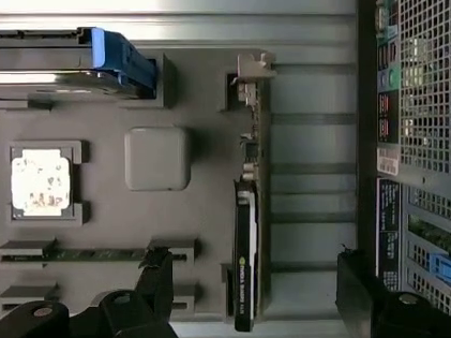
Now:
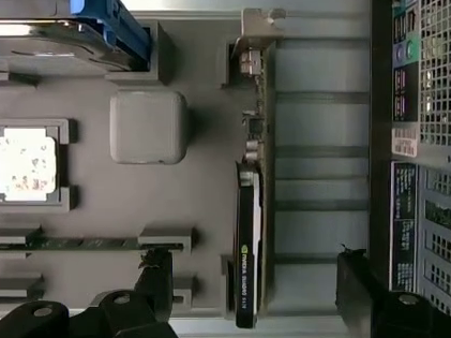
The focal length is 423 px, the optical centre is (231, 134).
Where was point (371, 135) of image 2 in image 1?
[358, 153]
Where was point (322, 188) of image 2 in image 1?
[314, 202]
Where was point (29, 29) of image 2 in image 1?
[55, 77]
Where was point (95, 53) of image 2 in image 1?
[109, 90]
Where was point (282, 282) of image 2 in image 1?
[277, 289]
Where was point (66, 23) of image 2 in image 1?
[88, 72]
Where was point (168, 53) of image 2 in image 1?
[172, 79]
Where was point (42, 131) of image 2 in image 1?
[57, 152]
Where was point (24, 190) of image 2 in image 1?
[40, 206]
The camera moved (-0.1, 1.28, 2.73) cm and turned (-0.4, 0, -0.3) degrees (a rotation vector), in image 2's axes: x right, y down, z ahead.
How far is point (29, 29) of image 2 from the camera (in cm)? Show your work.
Match in image 1: (55, 77)
Lens distortion: small
Corrected for the turn = (55, 77) rotated by (0.4, 0, 0.3) degrees = (55, 73)
Shift in y = 73 - 29 = 44 px
Pixels from centre = 73 - 134 = -61 px
Depth = (focal length * move down - pixels from centre * move ahead) / shift = (423 * 1.28 - (-61) * 2.73) / 44 = (541.44 - (-166.53)) / 44 = 707.97 / 44 = 16.1 cm
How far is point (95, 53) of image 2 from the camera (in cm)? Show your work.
Match in image 1: (109, 90)
Lens distortion: small
Corrected for the turn = (109, 90) rotated by (0.4, 0, 0.3) degrees = (109, 86)
Shift in y = 86 - 53 = 33 px
Pixels from centre = 86 - 134 = -48 px
Depth = (focal length * move down - pixels from centre * move ahead) / shift = (423 * 1.28 - (-48) * 2.73) / 33 = (541.44 - (-131.04)) / 33 = 672.48 / 33 = 20.4 cm
